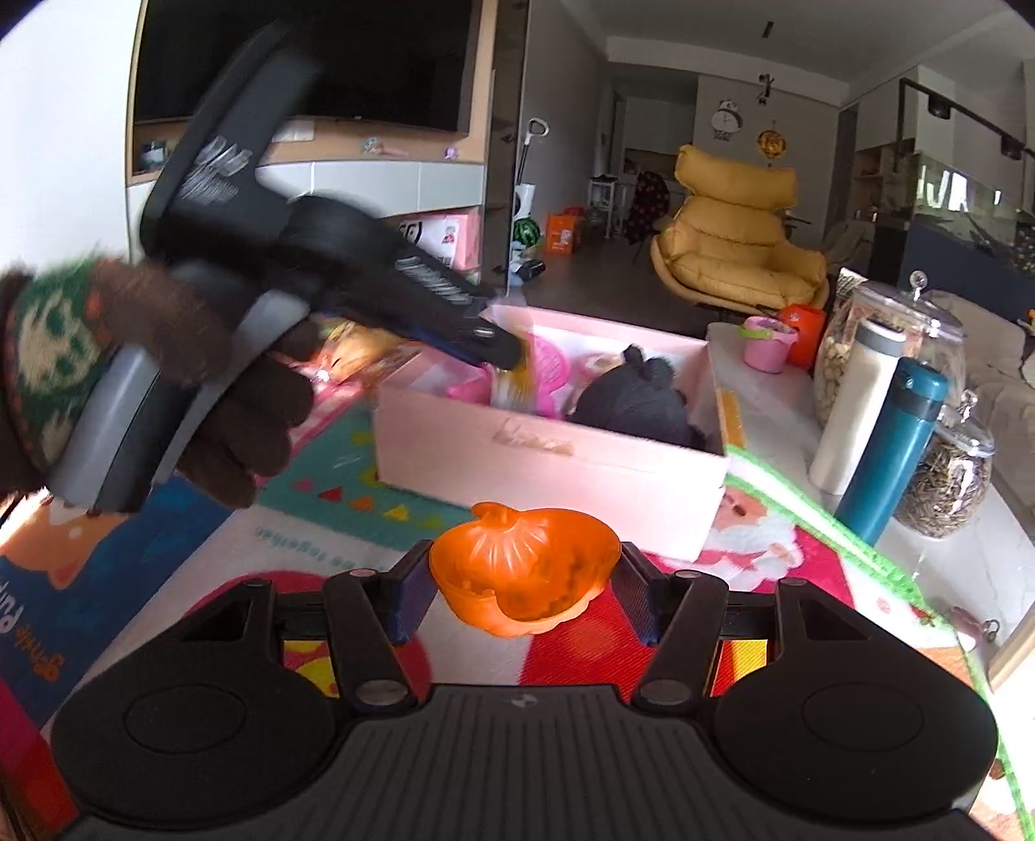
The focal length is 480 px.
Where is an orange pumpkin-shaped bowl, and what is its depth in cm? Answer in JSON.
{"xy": [524, 570], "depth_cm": 13.0}
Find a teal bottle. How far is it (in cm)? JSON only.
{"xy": [893, 453], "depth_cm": 37.2}
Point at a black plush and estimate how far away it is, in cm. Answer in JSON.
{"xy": [634, 402], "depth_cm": 27.7}
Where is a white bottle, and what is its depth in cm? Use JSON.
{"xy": [854, 402], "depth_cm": 47.6}
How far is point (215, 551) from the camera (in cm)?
22.6
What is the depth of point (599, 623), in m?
0.214
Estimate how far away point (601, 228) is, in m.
4.794
